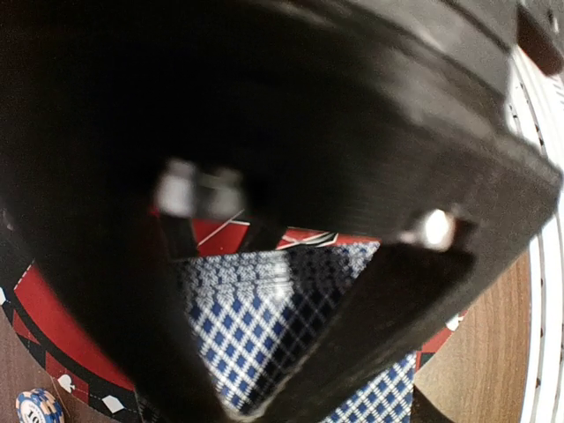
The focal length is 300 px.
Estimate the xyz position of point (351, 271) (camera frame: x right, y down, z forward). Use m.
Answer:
(0.013, 0.011, 0.061)

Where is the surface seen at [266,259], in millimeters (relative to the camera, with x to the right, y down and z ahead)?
(-5, 8, 59)

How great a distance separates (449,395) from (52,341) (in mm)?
274

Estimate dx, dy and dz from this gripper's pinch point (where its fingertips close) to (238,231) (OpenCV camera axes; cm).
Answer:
(-3.2, -4.6, 8.1)

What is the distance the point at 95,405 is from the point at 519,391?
0.990 ft

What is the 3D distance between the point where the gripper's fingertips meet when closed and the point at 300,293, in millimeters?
52

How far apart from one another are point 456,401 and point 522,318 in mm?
78

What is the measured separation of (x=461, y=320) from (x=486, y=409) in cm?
7.5

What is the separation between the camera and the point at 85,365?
0.490 feet

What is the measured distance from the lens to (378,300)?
44 millimetres

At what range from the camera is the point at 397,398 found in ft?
0.201

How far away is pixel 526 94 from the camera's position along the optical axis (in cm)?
21.6

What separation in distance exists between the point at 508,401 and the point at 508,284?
0.090m

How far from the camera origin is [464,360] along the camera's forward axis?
0.158 metres

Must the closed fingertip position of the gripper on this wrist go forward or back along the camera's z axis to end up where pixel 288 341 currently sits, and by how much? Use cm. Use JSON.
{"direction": "back", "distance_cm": 3.7}

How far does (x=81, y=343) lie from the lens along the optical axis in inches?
6.01

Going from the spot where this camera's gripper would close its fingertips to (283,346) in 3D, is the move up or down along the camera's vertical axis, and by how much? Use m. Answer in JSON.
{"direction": "up", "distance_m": 0.028}

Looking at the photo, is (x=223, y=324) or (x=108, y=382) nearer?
(x=223, y=324)

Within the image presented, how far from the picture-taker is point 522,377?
0.153 m

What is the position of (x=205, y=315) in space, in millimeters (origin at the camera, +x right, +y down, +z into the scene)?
(-16, 18, 53)

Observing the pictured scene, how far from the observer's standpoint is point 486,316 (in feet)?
0.541

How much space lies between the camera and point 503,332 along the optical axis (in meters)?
0.162

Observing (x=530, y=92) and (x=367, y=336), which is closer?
(x=367, y=336)

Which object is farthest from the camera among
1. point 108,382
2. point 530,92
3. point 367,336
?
point 530,92

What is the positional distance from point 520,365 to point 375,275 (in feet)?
0.705

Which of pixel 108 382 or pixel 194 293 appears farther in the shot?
pixel 108 382

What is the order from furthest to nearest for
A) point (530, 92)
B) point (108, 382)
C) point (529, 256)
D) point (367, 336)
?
point (530, 92)
point (529, 256)
point (108, 382)
point (367, 336)
